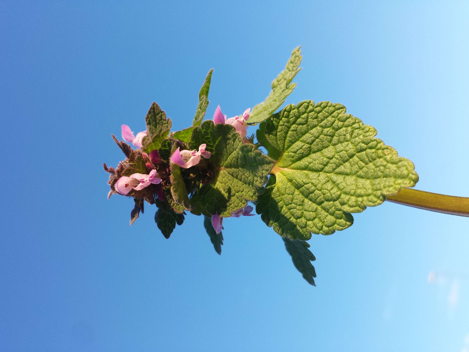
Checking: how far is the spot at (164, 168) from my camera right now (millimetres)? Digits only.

65

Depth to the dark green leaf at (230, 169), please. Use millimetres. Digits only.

61

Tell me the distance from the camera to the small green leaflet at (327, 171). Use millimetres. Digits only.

60

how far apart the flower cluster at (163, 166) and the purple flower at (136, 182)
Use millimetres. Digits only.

6

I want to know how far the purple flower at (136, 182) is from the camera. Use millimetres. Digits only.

62

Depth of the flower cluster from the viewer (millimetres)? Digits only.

65

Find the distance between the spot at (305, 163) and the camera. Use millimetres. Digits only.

62

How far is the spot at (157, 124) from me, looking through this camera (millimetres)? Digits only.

67

